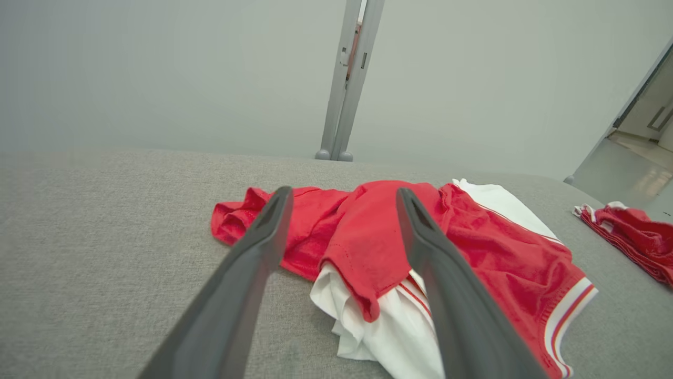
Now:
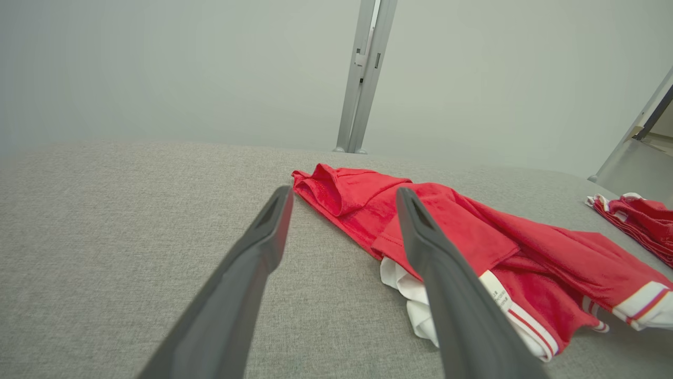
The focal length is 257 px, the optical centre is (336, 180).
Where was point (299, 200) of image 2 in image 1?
hidden
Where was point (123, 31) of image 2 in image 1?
[83, 23]
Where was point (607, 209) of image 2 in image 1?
[594, 220]
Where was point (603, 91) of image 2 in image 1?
[583, 95]
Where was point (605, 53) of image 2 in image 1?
[586, 58]
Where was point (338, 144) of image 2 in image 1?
[322, 146]
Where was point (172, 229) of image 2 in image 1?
[135, 268]
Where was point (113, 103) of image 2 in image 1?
[74, 103]
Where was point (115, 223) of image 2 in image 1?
[65, 262]
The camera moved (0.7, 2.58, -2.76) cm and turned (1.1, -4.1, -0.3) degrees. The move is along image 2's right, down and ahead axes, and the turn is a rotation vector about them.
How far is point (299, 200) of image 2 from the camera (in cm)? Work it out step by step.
Match in image 1: hidden, so can't triangulate
Estimated depth ≈ 28.5 cm
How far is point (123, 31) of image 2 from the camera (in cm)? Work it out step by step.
Match in image 1: (83, 23)
Lens distortion: too large to triangulate
Estimated depth ≈ 52.2 cm
